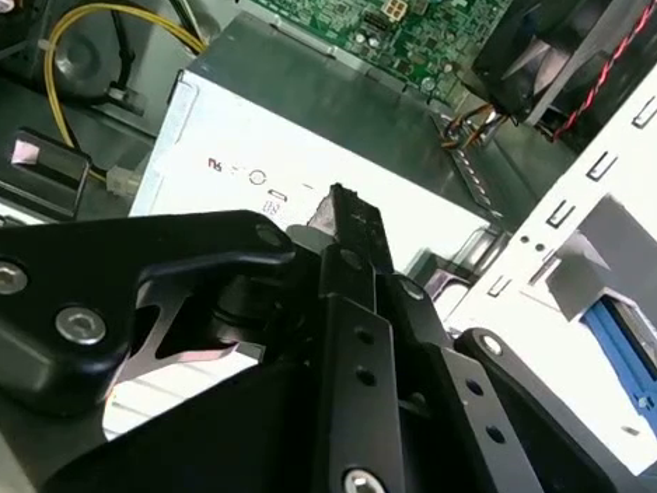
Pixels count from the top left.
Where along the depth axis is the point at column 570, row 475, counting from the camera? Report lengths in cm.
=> The depth is 9.1 centimetres.
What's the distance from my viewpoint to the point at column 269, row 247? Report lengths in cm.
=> It's about 11.0 centimetres away.
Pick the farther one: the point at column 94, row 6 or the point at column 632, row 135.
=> It would be the point at column 94, row 6.
